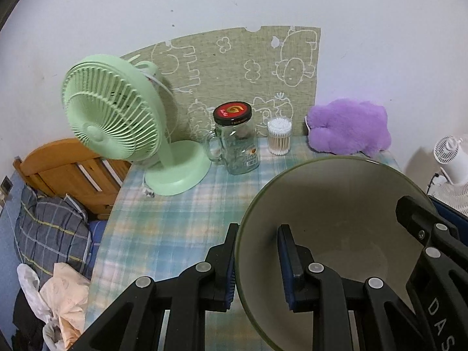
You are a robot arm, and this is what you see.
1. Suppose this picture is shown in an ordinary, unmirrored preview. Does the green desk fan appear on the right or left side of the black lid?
Left.
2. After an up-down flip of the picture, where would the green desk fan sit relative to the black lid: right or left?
Left.
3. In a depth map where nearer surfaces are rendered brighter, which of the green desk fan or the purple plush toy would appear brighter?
The green desk fan.
